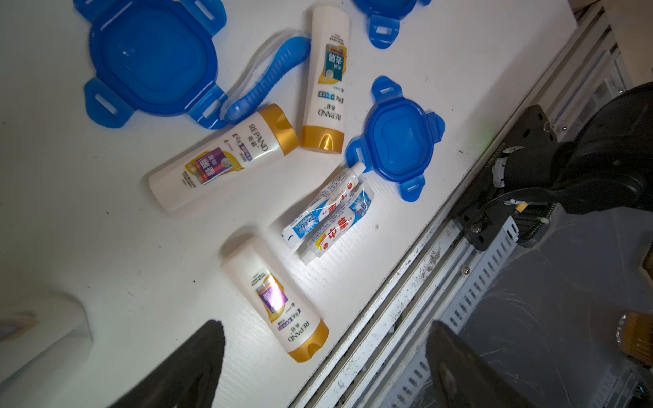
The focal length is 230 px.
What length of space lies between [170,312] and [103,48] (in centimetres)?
19.9

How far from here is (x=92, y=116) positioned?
6.74 inches

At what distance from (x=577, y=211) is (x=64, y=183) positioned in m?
0.45

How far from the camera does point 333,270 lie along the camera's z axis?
24.0 cm

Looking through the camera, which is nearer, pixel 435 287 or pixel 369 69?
pixel 369 69

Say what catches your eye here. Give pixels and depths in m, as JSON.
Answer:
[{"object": "blue toothbrush", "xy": [271, 78], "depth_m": 0.198}]

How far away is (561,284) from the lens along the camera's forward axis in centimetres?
34.7

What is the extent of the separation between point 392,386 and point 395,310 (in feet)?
0.27

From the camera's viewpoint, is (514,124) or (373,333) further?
(514,124)

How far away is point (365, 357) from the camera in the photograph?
0.834 feet

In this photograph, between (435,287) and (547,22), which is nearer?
(435,287)

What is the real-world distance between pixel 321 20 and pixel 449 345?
0.24 metres

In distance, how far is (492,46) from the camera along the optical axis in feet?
0.94

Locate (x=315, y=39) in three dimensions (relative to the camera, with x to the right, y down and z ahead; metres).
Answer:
(-0.008, -0.137, 0.202)

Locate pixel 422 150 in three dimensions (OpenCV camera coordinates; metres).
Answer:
(0.109, -0.056, 0.254)

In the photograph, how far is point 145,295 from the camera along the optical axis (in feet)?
0.62

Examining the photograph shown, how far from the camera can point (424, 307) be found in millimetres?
272

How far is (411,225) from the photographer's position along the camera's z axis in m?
0.27
